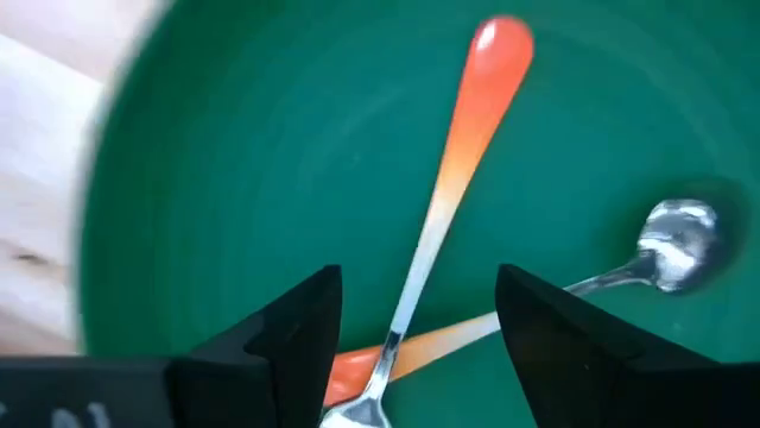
In image terms, to be aligned with the gripper, the spoon @ 677,243 must travel to the left.
Shifting the fork @ 457,155 onto where the spoon @ 677,243 is means going, along the camera's axes, 67 millimetres to the right, 29 millimetres down and 9 millimetres back.
